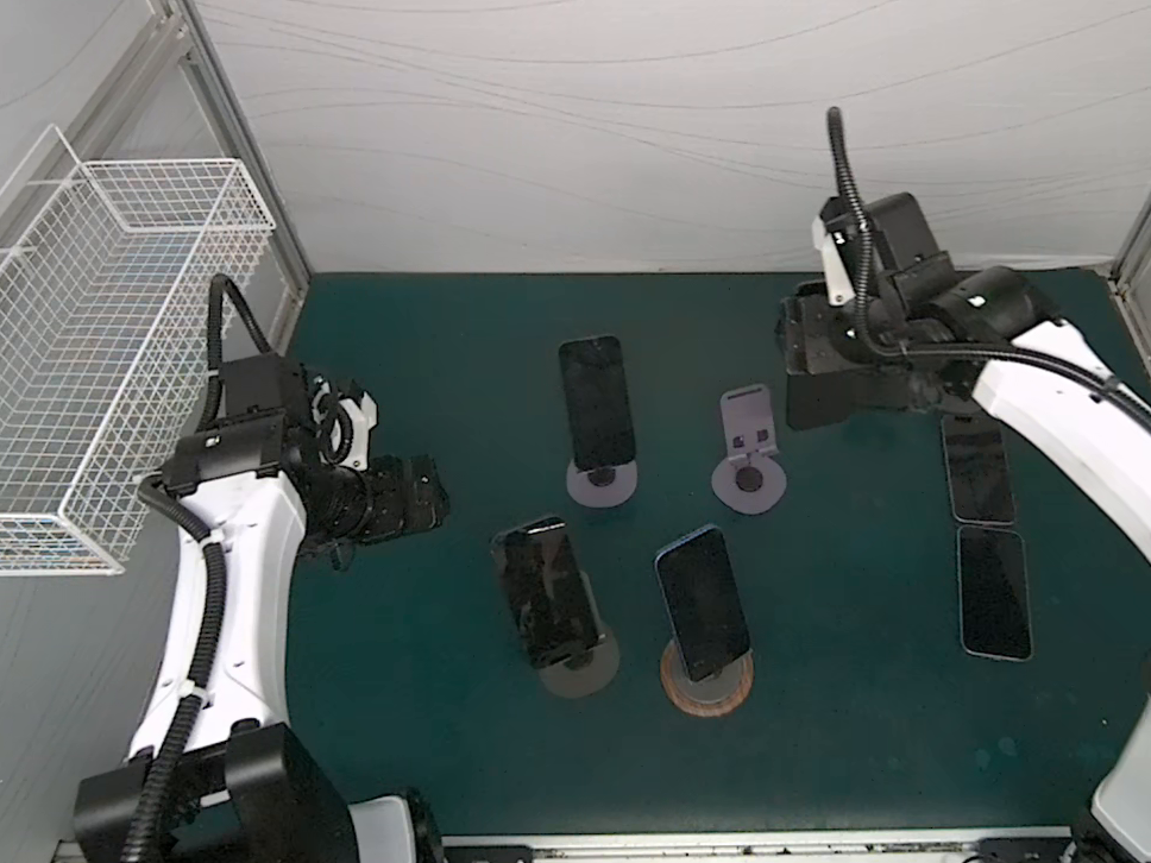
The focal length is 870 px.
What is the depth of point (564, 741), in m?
0.849
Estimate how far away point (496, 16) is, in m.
0.969
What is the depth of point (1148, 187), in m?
1.185
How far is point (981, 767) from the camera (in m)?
0.827
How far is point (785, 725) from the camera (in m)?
0.860
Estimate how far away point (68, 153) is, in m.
0.768
